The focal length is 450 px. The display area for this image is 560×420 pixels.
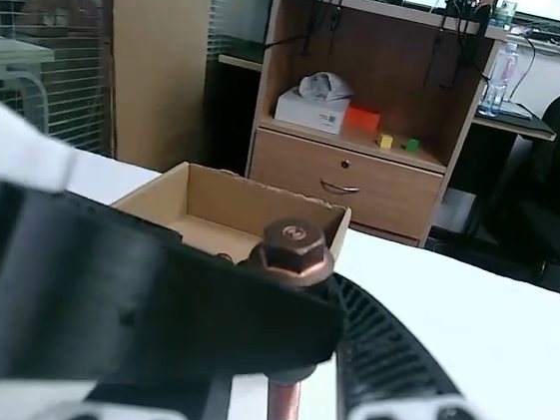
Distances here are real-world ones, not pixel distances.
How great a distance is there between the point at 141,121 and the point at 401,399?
135.4cm

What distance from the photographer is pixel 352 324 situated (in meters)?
0.11

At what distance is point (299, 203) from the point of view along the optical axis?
1.300 ft

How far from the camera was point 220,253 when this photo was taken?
381 millimetres

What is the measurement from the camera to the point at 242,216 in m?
0.42

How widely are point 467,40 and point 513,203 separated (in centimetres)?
95.2

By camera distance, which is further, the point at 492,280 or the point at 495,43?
the point at 495,43

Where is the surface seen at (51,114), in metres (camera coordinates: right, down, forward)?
(-0.576, -0.242, 1.179)

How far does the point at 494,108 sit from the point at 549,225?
0.48 meters

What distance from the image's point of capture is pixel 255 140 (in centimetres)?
124.3

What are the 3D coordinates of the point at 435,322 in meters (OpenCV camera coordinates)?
(0.125, 0.091, 0.355)

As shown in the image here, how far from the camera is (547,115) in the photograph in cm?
166.2

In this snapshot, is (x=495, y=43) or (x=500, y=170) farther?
(x=500, y=170)

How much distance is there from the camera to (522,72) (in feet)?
5.74

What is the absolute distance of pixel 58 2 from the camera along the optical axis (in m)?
1.09

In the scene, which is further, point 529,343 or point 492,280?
point 492,280

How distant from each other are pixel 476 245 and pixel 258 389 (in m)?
1.92

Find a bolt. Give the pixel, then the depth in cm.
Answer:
[290,252], 11.6 cm
